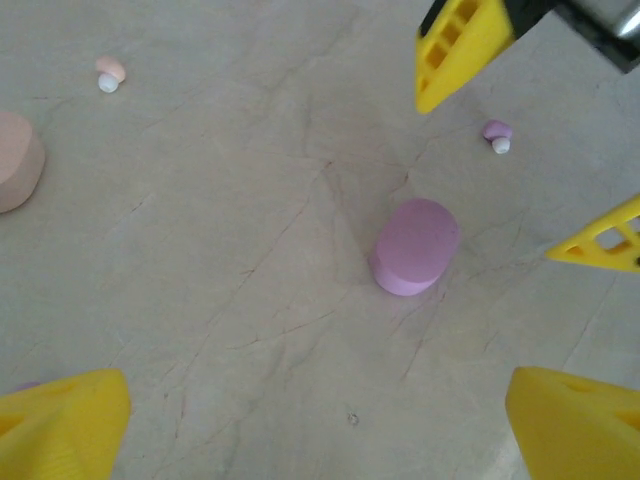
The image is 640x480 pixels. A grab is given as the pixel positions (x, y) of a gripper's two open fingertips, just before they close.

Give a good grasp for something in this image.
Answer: [[82, 82], [142, 78]]

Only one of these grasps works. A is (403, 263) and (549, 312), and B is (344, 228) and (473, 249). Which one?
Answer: B

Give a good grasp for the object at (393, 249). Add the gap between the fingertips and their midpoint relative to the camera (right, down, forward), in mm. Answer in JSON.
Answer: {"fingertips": [[364, 227], [454, 283]], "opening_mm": 62, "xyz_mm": [56, 8, 233]}

